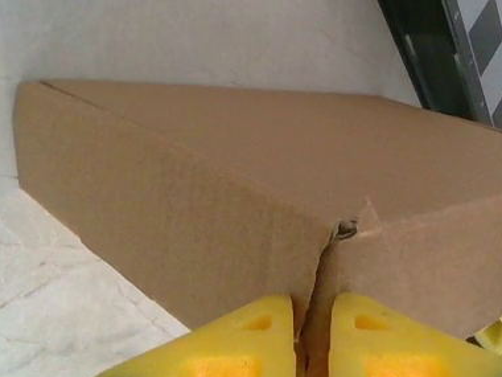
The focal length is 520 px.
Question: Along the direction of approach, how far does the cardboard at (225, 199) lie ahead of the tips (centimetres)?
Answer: About 2.2 centimetres, forward only.

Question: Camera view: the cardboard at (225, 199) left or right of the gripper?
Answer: Looks like left.

